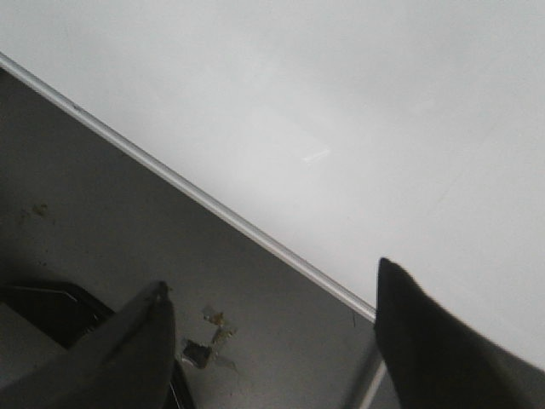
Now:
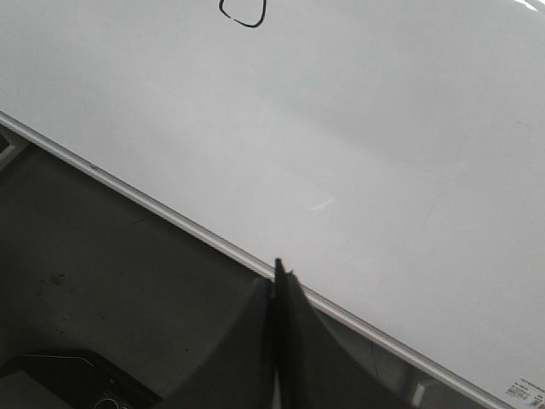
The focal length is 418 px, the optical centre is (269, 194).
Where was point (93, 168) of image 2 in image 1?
[78, 111]
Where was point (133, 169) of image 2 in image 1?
[123, 118]
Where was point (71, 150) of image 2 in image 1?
[54, 89]
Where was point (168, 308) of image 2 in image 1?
[153, 247]
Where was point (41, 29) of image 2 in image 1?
out of view
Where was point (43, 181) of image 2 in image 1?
[25, 105]
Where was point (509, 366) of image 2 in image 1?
hidden
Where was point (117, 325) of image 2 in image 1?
[102, 261]
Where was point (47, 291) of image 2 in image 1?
[29, 222]
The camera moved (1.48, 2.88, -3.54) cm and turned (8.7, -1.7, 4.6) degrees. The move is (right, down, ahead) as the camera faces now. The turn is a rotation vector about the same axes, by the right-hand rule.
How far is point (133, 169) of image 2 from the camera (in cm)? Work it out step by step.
In image 1: (123, 118)
Lens distortion: small
With the camera's turn undone = (123, 118) rotated by (-8.7, 1.7, -4.6) degrees = (136, 194)
Shift in y = 194 - 169 = 25 px
Pixels from centre = 194 - 194 = 0 px
Depth = (focal length * move down - pixels from centre * move ahead) / shift = (418 * 2.88 - 0 * (-3.54)) / 25 = (1203.84 - 0) / 25 = 1203.84 / 25 = 48.2 cm
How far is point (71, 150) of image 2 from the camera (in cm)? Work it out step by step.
In image 1: (54, 89)
Lens distortion: small
With the camera's turn undone = (54, 89) rotated by (-8.7, 1.7, -4.6) degrees = (69, 172)
Shift in y = 172 - 150 = 22 px
Pixels from centre = 172 - 194 = -22 px
Depth = (focal length * move down - pixels from centre * move ahead) / shift = (418 * 2.88 - (-22) * (-3.54)) / 22 = (1203.84 - 77.88) / 22 = 1125.96 / 22 = 51.2 cm
